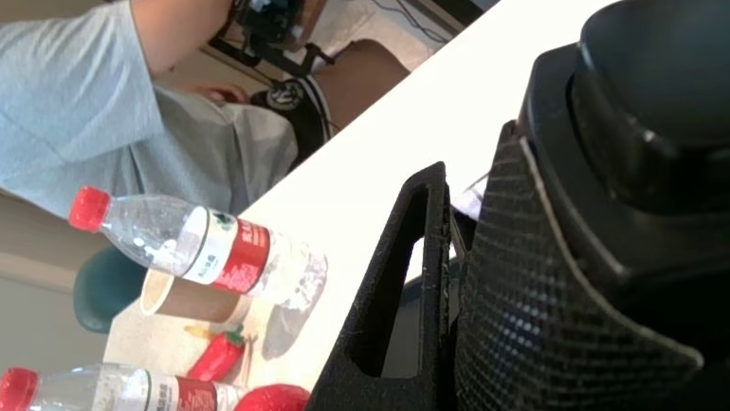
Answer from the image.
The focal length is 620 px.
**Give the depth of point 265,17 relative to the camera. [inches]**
44.1

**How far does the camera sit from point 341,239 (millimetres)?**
591

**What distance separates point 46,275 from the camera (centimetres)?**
209.1

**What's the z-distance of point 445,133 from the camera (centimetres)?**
50.7

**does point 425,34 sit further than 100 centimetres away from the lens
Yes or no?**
yes

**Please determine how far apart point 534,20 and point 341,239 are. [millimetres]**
264

